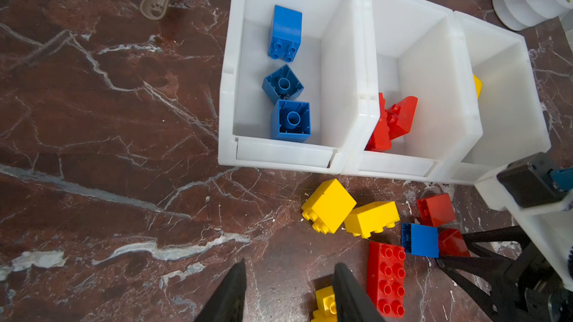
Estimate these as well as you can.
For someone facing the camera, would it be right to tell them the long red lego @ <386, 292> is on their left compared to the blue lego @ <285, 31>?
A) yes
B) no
A) yes
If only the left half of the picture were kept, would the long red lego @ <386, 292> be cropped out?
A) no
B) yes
B) yes
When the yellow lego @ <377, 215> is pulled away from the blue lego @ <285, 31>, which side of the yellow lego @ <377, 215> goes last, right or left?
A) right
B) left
B) left
